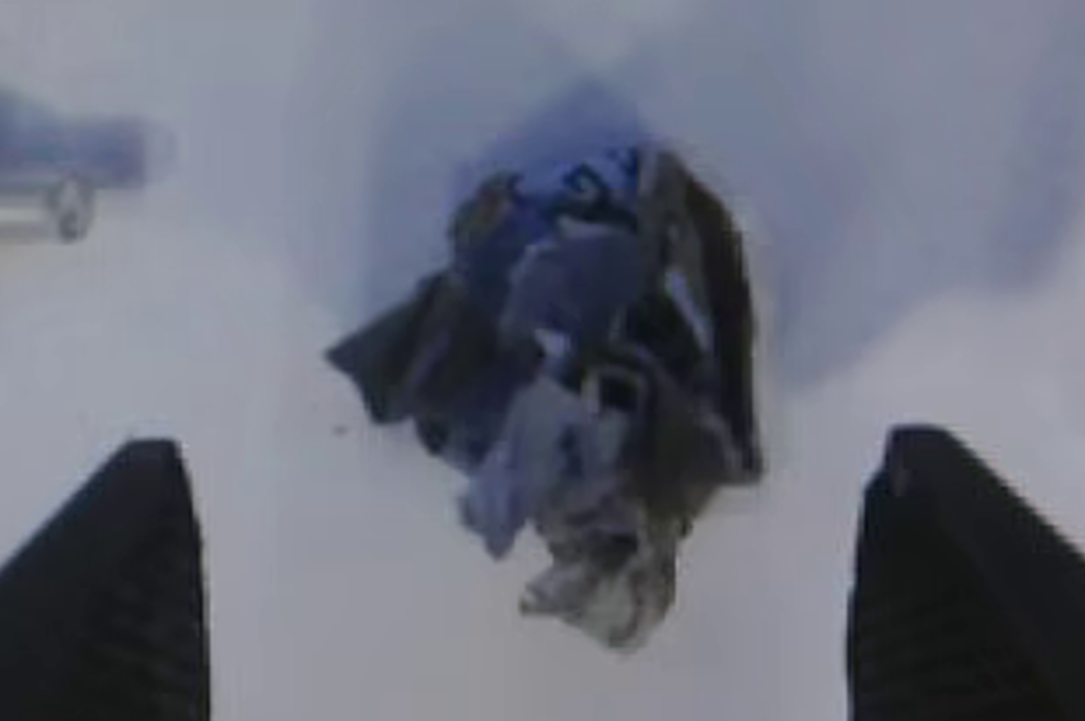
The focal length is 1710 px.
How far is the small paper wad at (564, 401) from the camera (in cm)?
12.8
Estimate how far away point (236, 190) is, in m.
0.14
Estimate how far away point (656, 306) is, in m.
0.12
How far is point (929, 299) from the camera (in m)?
0.14
